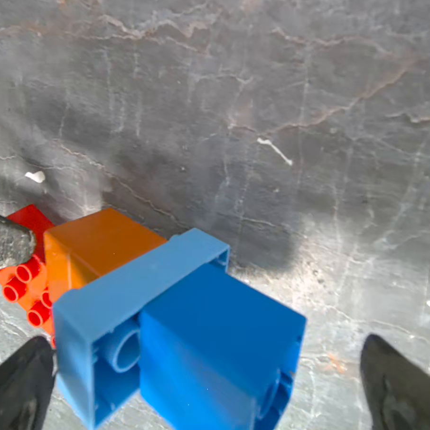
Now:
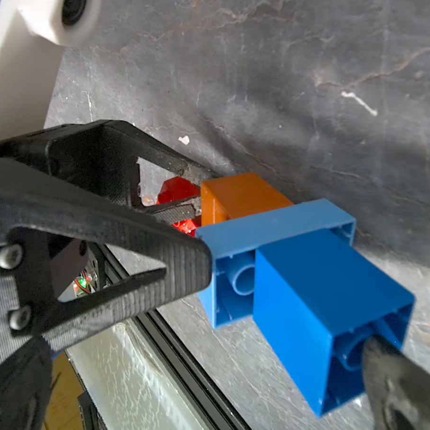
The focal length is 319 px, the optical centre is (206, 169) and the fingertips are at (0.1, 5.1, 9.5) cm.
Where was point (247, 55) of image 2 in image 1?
[142, 81]
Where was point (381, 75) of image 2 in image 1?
[299, 126]
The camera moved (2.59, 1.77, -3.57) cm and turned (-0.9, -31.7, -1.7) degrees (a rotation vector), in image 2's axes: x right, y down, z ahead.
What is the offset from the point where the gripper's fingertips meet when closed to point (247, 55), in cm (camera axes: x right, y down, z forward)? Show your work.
Match in image 1: (142, 81)
Lens distortion: small
With the camera's turn undone = (142, 81) rotated by (0.9, 31.7, 1.7) degrees = (327, 72)
Shift in x = 327 - 247 = 80 px
Pixels from centre = 327 - 206 = 121 px
Depth = (focal length · move right - pixels from centre · move ahead) / shift = (319 · 2.59 - 121 · (-3.57)) / 80 = (826.21 - (-431.97)) / 80 = 1258.18 / 80 = 15.7 cm
Right of the camera ≈ 2.0 cm
Down from the camera ≈ -5.3 cm
Offset = (right, down, depth) - fingertips = (2.0, -5.3, 15.7) - (0.1, 5.1, 9.5) = (1.9, -10.4, 6.2) cm
Between the fingers? no
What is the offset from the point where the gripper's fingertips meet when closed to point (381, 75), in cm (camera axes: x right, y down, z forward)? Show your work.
Match in image 1: (299, 126)
Lens distortion: small
With the camera's turn undone = (299, 126) rotated by (0.9, 31.7, 1.7) degrees = (563, 108)
Shift in x = 563 - 381 = 182 px
Pixels from centre = 563 - 206 = 357 px
Depth = (focal length · move right - pixels from centre · move ahead) / shift = (319 · 2.59 - 357 · (-3.57)) / 182 = (826.21 - (-1274.49)) / 182 = 2100.7 / 182 = 11.5 cm
Right of the camera ≈ 6.3 cm
Down from the camera ≈ -3.2 cm
Offset = (right, down, depth) - fingertips = (6.3, -3.2, 11.5) - (0.1, 5.1, 9.5) = (6.2, -8.3, 2.0) cm
Between the fingers? no
